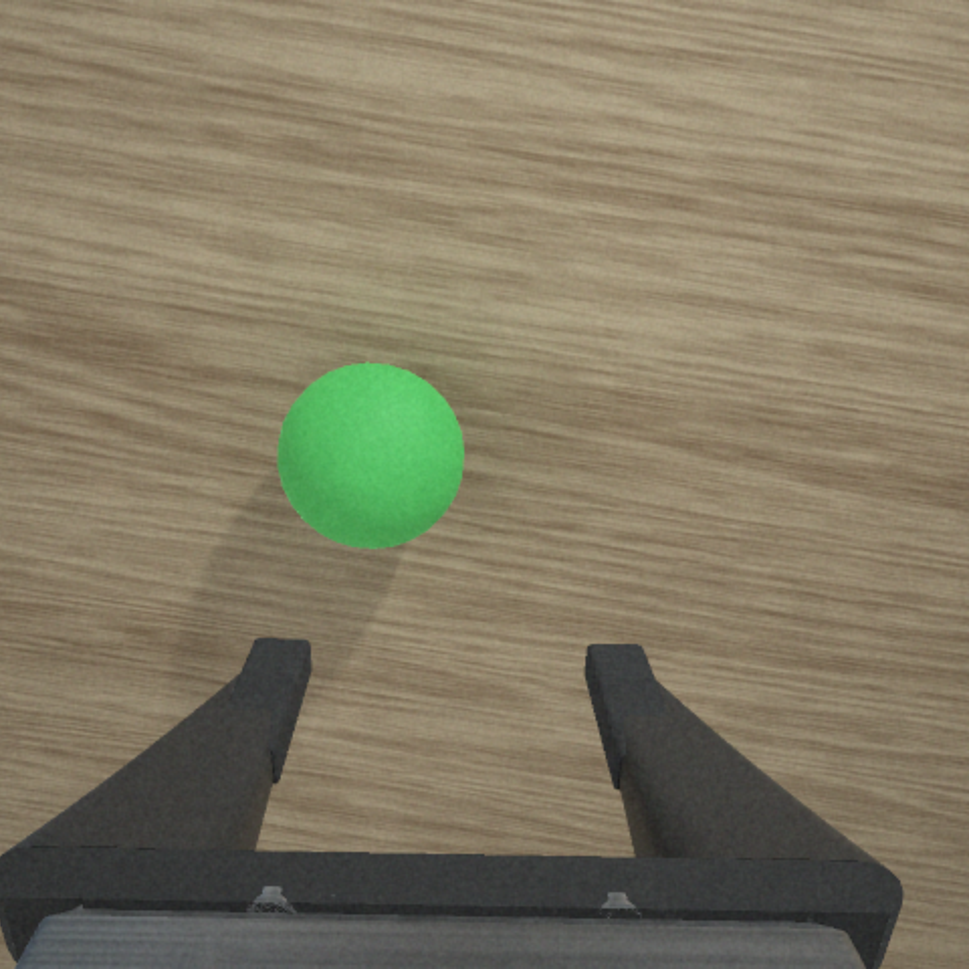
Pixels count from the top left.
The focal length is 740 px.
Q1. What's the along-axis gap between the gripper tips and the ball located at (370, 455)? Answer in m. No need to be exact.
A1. 0.11

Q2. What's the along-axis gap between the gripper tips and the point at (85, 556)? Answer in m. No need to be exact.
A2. 0.18

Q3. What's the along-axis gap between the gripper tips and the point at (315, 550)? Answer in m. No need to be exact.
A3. 0.18

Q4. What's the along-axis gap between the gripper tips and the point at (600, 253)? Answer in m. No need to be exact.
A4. 0.18

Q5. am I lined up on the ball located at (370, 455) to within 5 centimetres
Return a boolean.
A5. True

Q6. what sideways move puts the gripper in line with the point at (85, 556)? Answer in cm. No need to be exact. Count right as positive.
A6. -16

